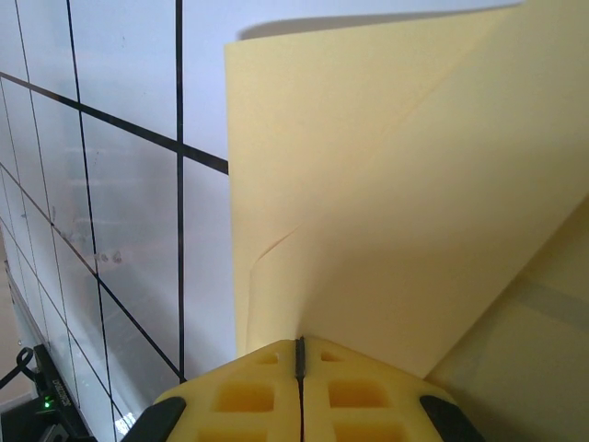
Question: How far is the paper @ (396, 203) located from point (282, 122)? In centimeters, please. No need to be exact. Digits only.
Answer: 3

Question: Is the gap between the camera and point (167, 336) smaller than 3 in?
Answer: No.

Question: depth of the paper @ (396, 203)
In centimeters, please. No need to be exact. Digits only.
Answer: 7

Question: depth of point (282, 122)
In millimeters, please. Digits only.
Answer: 85

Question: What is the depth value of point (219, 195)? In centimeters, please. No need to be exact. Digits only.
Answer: 11

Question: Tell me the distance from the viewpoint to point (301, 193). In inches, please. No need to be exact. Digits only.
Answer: 3

